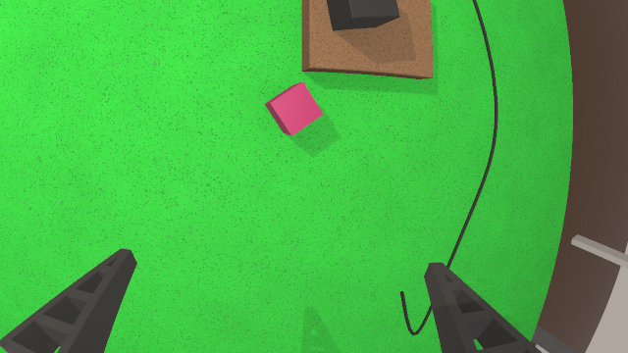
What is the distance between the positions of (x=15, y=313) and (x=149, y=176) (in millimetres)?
217

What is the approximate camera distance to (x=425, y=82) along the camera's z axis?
0.836 feet

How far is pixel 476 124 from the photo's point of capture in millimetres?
284

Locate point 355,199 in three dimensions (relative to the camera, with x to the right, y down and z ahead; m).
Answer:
(0.035, 0.019, 0.257)

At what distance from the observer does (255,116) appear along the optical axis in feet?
0.713

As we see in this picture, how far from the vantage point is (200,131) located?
207 millimetres

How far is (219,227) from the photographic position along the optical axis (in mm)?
226

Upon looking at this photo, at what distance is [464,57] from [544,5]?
204 millimetres

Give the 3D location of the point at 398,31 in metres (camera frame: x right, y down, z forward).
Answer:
(0.066, -0.112, 0.215)

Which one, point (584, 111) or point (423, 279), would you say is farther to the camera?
point (584, 111)

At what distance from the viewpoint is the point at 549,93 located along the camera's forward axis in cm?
32.0

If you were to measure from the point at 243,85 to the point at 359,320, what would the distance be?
24.5 centimetres

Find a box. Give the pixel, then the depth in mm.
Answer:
(370, 45), 210 mm

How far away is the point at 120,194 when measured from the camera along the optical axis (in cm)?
19.7

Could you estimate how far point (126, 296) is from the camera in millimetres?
212

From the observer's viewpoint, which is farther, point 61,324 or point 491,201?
point 491,201

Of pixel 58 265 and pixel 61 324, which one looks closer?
pixel 61 324

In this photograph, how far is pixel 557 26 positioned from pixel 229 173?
0.472 meters

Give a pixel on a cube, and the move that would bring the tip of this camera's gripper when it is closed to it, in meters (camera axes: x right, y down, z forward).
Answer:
(293, 109), offset (0.000, -0.074, 0.102)
